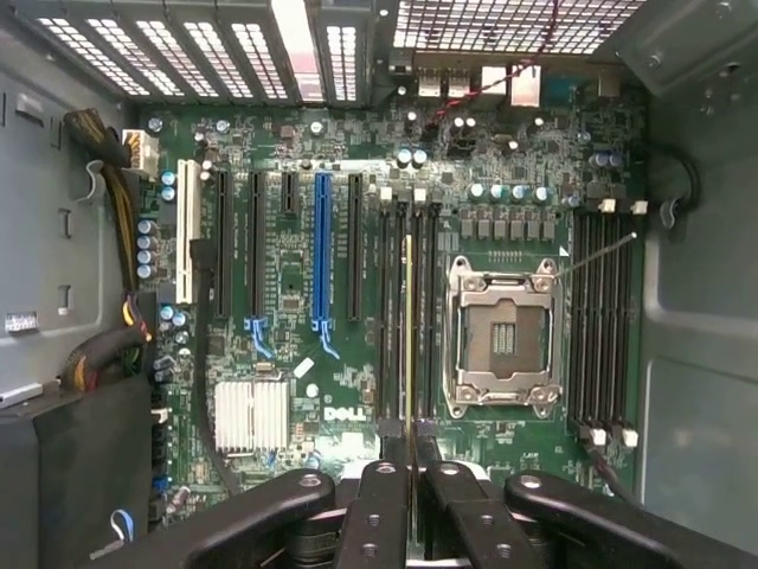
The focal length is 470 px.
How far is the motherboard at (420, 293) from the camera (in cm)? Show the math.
True size ≈ 30.6 cm
Edges: (161, 311), (641, 279)
Size in pixels = √((641 - 161)² + (311 - 279)²) = 481 px
Depth = focal length · true size / size in pixels = 470 · 30.6 / 481 = 29.9 cm
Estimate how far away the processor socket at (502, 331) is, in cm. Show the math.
True size ≈ 8.4 cm
Edges: (501, 404), (503, 272)
Size in pixels = √((503 - 501)² + (404 - 272)²) = 132 px
Depth = focal length · true size / size in pixels = 470 · 8.4 / 132 = 29.9 cm
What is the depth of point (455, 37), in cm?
24.3
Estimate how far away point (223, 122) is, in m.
0.290
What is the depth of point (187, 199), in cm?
28.0
